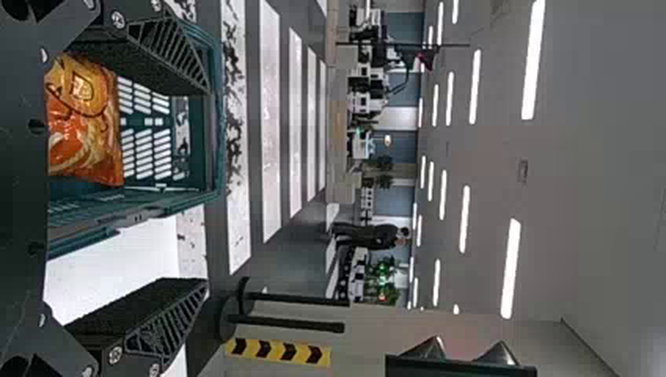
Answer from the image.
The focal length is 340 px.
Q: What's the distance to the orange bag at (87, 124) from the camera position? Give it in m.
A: 0.341 m.
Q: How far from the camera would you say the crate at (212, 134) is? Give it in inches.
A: 17.1 in.
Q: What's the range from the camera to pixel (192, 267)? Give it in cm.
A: 204.0 cm.
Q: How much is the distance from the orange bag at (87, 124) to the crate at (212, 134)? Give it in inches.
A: 5.3 in.
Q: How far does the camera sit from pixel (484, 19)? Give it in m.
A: 5.541 m.
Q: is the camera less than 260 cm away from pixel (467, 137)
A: No.
